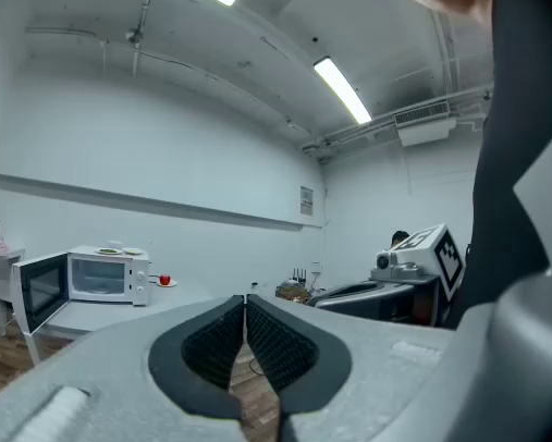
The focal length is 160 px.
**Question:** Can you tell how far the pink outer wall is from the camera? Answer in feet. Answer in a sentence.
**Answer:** I don't see the pink outer wall anywhere in the frame.

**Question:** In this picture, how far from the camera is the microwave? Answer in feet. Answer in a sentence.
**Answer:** The microwave lies at roughly 2.2 ft from the camera.

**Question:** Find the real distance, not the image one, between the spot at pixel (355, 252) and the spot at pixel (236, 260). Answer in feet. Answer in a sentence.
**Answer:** The direct distance between the spot at pixel (355, 252) and the spot at pixel (236, 260) works out to 7.7 ft.

